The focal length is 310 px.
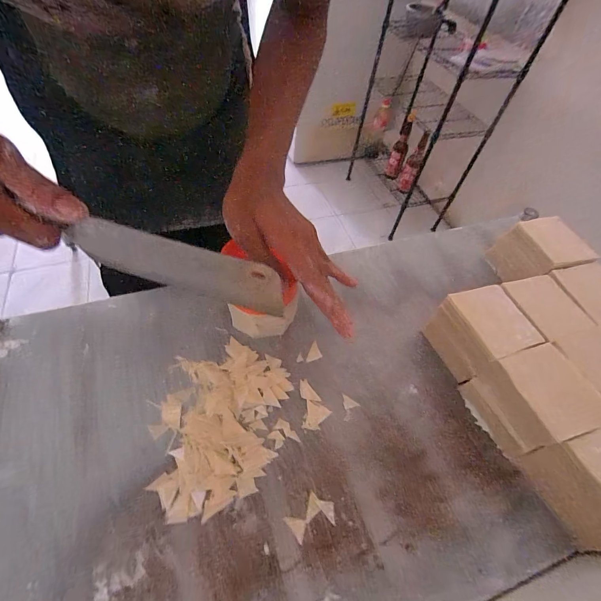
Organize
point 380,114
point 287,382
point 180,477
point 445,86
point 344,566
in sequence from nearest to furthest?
point 344,566 → point 180,477 → point 287,382 → point 445,86 → point 380,114

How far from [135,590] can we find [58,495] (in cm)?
10.7

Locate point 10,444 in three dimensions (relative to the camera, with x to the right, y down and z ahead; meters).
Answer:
(-0.274, 0.136, 0.296)

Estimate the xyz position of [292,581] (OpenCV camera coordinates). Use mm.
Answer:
(-6, 227, 252)

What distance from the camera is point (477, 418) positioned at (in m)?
0.337

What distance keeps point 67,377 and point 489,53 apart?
1.531 metres

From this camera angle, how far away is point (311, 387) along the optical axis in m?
0.348

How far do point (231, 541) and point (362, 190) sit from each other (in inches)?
71.52

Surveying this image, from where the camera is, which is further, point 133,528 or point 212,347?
point 212,347

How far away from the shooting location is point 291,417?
32.8 centimetres

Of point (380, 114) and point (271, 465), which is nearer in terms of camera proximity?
point (271, 465)

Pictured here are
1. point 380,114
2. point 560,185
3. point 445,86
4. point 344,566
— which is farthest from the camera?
point 380,114

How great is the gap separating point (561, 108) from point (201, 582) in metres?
1.521

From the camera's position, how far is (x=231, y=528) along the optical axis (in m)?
0.271

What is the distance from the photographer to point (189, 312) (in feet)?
1.247

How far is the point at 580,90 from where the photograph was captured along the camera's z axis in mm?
1013

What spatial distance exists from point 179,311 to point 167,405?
10.9 cm

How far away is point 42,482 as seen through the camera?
0.931 feet

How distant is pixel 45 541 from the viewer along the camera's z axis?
259mm

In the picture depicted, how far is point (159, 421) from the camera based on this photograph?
0.318 meters

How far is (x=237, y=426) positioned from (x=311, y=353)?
4.47 inches

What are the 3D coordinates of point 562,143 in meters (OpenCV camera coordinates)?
(0.892, -0.535, 1.065)

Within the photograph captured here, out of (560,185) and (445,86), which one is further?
(445,86)
